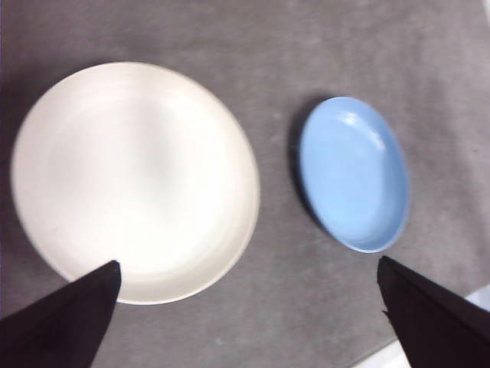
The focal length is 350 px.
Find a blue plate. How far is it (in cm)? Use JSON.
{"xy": [354, 175], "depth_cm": 46.5}
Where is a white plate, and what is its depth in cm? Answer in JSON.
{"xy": [134, 180], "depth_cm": 30.7}
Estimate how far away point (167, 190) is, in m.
0.322
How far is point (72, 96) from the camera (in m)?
0.275
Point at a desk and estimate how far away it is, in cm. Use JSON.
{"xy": [275, 45], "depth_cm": 43.8}
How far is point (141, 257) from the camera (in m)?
0.298
